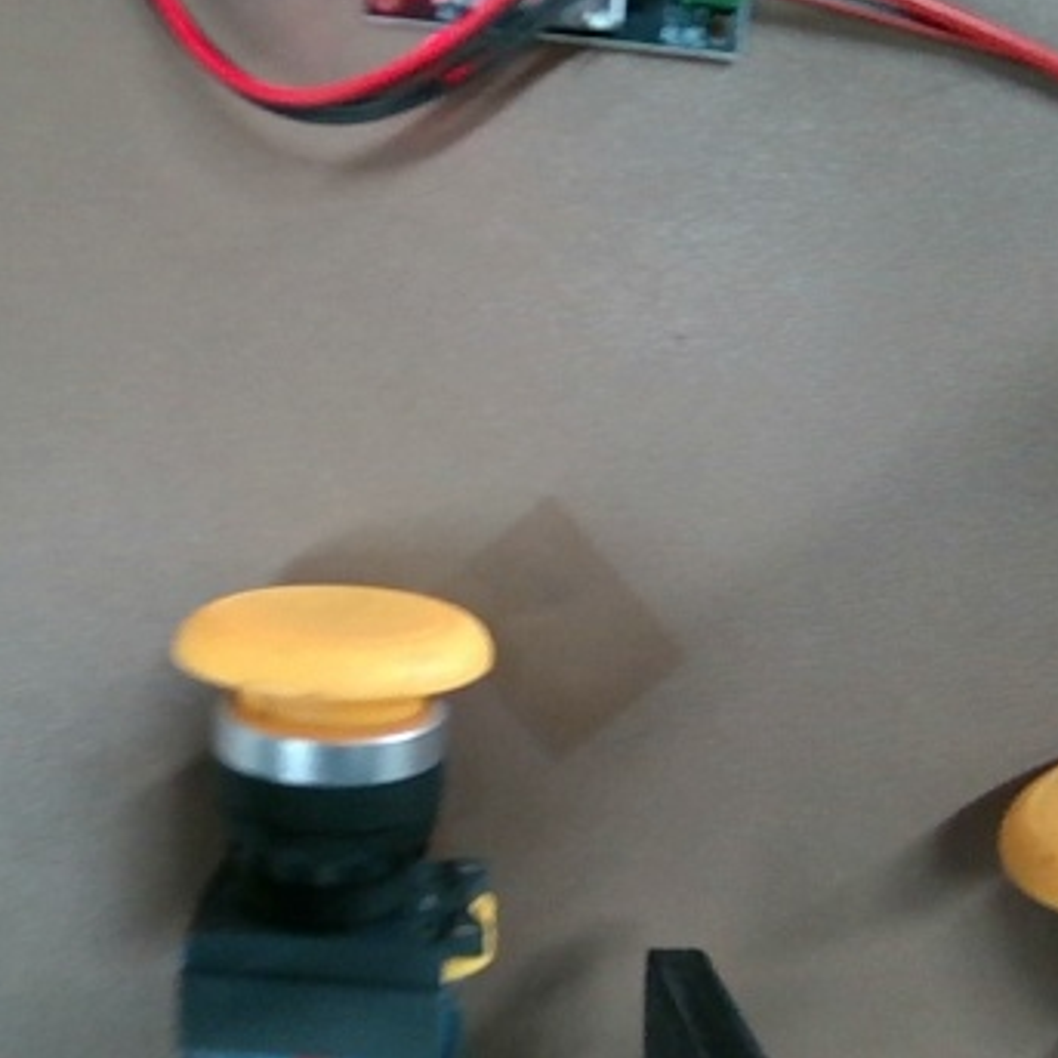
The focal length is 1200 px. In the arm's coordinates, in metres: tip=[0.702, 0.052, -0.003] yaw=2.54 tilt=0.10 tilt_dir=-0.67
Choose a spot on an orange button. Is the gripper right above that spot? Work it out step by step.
Orange button: at (325, 902)
Spot straight below the gripper: (301, 983)
Error right in the picture ≈ 0.006 m
Error up in the picture ≈ 0.018 m
Picture right, in the arm's axes = (cos(yaw), sin(yaw)) = (cos(2.54), sin(2.54)) = (-0.824, 0.566)
Picture up, in the arm's axes = (-sin(yaw), cos(yaw)) = (-0.566, -0.824)
Move = error right · picture right + error up · picture up = 0.006 · (-0.824, 0.566) + 0.018 · (-0.566, -0.824) = (-0.015, -0.011) m
Goal = tip + move = (0.702, 0.052) + (-0.015, -0.011) = (0.687, 0.041) m
Length of the move = √((-0.015)² + (-0.011)²) = 0.019 m
Lined up (within 0.02 m)? 0.019 < 0.02, so yes
